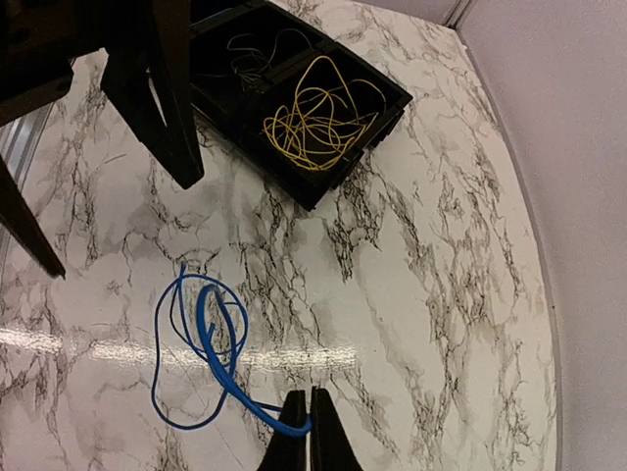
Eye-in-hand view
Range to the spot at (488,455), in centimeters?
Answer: I'd estimate 30.6 cm.
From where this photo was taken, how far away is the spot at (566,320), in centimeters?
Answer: Close to 38.6 cm.
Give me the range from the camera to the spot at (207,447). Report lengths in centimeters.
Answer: I'd say 26.0 cm.
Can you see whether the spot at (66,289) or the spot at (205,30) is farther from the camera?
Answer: The spot at (205,30) is the more distant one.
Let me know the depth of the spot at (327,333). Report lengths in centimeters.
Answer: Around 32.5 cm.
